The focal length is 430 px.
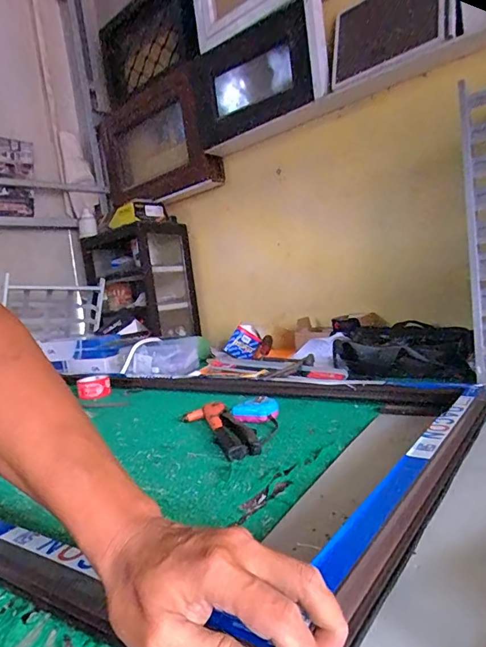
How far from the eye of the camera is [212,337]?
1655 millimetres

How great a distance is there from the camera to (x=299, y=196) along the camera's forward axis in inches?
50.35

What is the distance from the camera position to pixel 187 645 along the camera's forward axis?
0.765 feet

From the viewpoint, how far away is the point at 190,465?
612 millimetres

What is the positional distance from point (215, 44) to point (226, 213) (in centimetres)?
51.2

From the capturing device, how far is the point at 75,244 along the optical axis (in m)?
1.681

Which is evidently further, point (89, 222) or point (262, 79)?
point (89, 222)

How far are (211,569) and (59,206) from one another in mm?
1674

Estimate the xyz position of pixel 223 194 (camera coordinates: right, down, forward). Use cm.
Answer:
(-6.7, -44.0, 147.0)

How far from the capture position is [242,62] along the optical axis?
1232 millimetres

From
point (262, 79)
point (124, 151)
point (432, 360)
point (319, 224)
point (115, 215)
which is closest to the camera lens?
point (432, 360)

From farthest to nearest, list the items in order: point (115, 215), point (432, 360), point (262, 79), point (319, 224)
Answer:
point (115, 215) > point (319, 224) > point (262, 79) > point (432, 360)

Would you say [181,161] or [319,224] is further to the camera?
[181,161]

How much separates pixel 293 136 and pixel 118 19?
1048 millimetres

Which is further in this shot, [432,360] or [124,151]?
[124,151]

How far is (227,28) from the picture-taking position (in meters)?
1.298

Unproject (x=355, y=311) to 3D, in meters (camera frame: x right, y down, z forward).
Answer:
(0.333, -0.035, 1.281)

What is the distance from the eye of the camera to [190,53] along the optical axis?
4.776 ft

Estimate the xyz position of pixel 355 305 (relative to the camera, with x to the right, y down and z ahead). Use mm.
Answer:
(336, -54, 1291)

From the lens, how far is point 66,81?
1.724 metres

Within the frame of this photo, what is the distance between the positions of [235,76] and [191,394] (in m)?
0.925

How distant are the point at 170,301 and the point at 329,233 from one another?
1.943 ft

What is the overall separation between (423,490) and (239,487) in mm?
212
